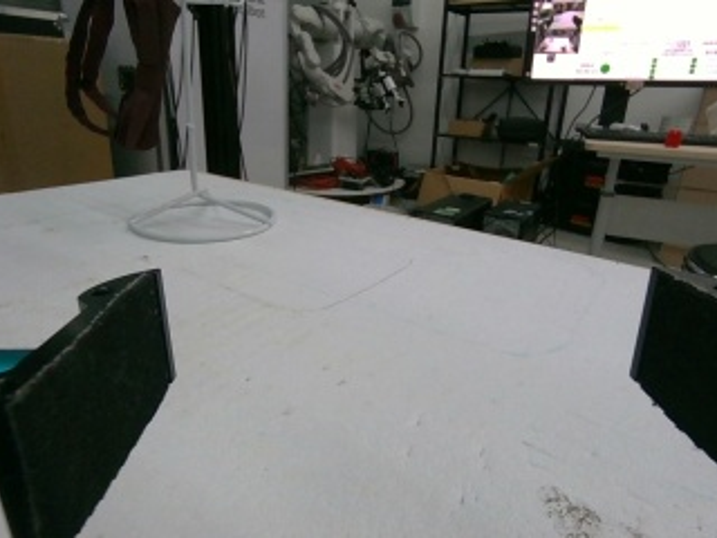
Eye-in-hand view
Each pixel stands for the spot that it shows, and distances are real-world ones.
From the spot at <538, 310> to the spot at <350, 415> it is 6.5 inches.
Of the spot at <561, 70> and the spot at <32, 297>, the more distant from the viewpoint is the spot at <561, 70>.
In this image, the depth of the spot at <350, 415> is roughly 8.3 inches.
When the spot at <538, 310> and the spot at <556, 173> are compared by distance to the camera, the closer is the spot at <538, 310>.
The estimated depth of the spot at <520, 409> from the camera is 8.6 inches.
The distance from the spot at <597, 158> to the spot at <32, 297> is 107.0 inches.
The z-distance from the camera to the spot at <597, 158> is 99.6 inches.
